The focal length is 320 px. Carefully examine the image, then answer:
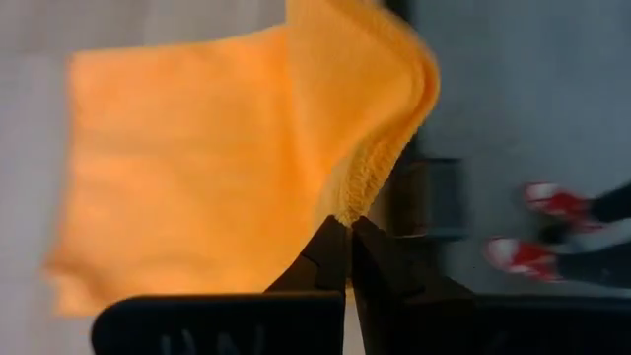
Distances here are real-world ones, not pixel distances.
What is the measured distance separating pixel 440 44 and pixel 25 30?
0.337 meters

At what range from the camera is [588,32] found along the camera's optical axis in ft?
0.886

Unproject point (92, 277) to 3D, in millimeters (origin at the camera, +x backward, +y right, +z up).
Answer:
(-213, -152, -65)

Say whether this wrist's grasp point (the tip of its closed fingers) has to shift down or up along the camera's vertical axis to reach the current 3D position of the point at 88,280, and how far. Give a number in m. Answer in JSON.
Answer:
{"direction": "down", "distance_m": 0.048}

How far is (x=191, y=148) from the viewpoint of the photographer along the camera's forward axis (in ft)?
0.768

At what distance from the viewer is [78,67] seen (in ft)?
0.815

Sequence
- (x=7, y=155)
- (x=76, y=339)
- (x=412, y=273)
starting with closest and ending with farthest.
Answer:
(x=412, y=273) → (x=76, y=339) → (x=7, y=155)

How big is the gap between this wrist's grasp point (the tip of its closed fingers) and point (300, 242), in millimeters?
115

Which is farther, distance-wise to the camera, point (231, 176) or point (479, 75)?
point (479, 75)

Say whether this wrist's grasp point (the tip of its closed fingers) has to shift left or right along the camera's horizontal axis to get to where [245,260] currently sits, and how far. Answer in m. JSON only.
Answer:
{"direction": "left", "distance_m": 0.059}

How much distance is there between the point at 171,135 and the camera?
0.775 ft

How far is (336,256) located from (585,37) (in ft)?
1.070

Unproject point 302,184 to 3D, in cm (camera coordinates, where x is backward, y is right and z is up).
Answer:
(-22.8, -1.1, -0.3)

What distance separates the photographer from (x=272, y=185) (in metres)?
0.227

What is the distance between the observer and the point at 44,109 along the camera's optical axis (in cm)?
24.0

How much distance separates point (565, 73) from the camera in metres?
0.260

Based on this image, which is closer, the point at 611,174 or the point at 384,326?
the point at 384,326

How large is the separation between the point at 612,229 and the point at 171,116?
335mm

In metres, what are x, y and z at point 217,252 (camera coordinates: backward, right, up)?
(-0.215, -0.068, -0.049)

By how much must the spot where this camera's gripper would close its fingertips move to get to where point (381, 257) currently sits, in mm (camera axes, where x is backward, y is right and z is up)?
(34, 5, 1)

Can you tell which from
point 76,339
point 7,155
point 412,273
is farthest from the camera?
point 7,155

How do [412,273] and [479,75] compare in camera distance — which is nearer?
[412,273]

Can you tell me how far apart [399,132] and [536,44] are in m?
0.235

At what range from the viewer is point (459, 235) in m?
0.170

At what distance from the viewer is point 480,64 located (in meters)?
0.258

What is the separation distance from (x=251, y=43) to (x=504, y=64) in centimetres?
20.7

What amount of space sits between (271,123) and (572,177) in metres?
0.231
